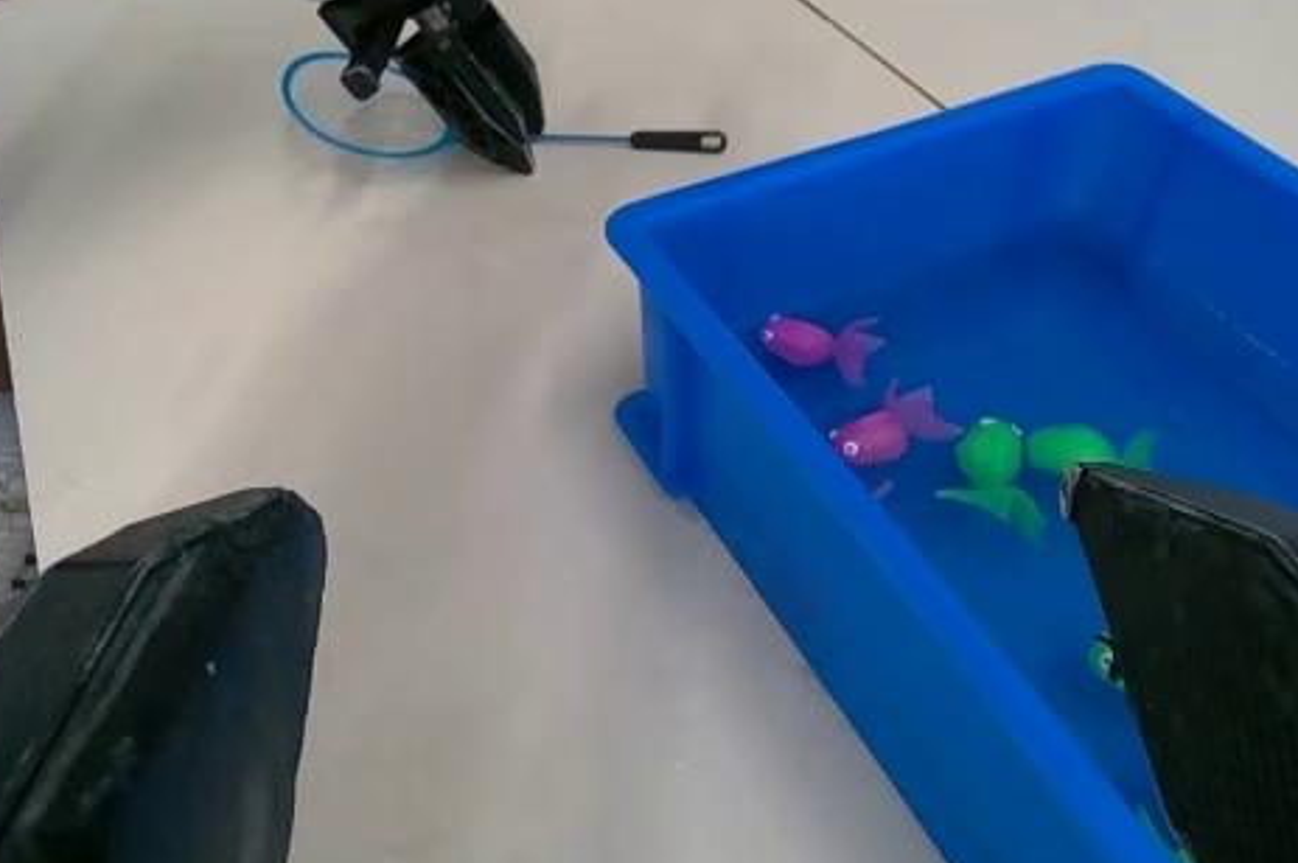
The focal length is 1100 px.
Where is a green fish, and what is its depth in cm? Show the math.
Location: (988, 452)
Endpoints: (990, 511), (1022, 436)
Size in the image = √((1022 - 990)² + (511 - 436)²) = 82 px
Physical size ≈ 2.3 cm
Distance = focal length × physical size / size in the image = 1100 × 2.3 / 82 = 30.9 cm
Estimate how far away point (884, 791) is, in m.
0.272
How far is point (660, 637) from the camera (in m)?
0.307
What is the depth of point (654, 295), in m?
0.281
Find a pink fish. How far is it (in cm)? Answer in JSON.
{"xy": [794, 340], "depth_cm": 34.0}
